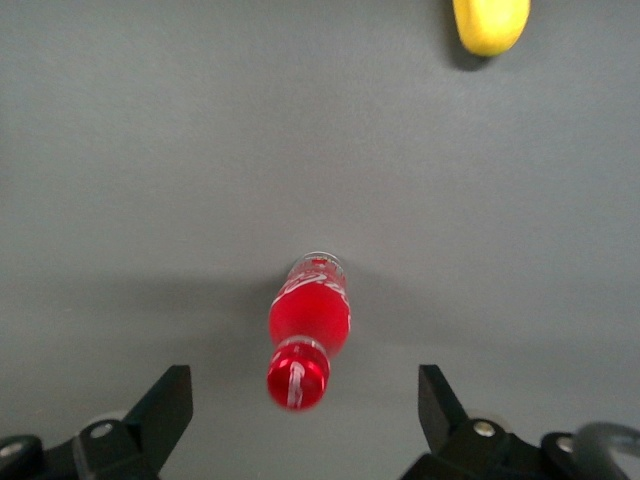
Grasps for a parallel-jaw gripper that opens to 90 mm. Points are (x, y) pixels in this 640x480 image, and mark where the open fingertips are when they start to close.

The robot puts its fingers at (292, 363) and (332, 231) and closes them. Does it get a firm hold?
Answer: No

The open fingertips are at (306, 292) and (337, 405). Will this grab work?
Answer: Yes

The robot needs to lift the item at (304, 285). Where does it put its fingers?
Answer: [[244, 349], [357, 344]]

